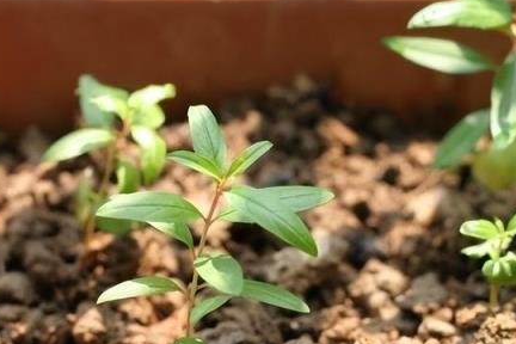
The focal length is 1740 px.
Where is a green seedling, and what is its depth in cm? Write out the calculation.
Position in the image: (112, 142)
Edge pixels: (86, 240), (136, 90)
Apparent size = sqrt((136 - 86)^2 + (240 - 90)^2) = 158 px
Real size: about 4.7 cm
Depth = focal length * real size / apparent size = 1740 * 4.7 / 158 = 51.8 cm
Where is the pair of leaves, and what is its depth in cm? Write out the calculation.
Position in the image: (216, 282)
Edge pixels: (106, 289), (307, 306)
Apparent size = sqrt((307 - 106)^2 + (306 - 289)^2) = 202 px
Real size: about 5.3 cm
Depth = focal length * real size / apparent size = 1740 * 5.3 / 202 = 45.7 cm
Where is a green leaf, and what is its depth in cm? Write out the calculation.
Position in the image: (280, 194)
Edge pixels: (221, 212), (332, 194)
Apparent size = sqrt((332 - 221)^2 + (212 - 194)^2) = 112 px
Real size: about 3.0 cm
Depth = focal length * real size / apparent size = 1740 * 3.0 / 112 = 46.6 cm
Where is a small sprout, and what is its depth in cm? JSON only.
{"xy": [206, 262], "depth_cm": 45.5}
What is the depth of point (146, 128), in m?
0.511
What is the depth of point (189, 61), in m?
0.582
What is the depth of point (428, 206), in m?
0.544
